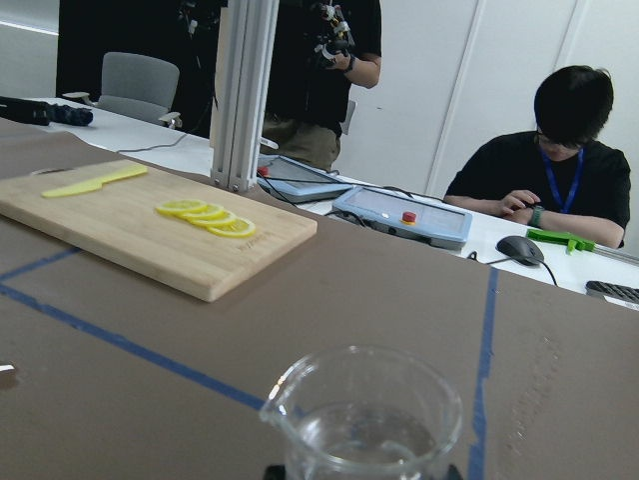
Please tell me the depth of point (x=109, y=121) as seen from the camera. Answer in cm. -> 149.4 cm.
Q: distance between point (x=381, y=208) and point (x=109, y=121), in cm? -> 98.5 cm.
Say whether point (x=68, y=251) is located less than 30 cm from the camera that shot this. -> No.
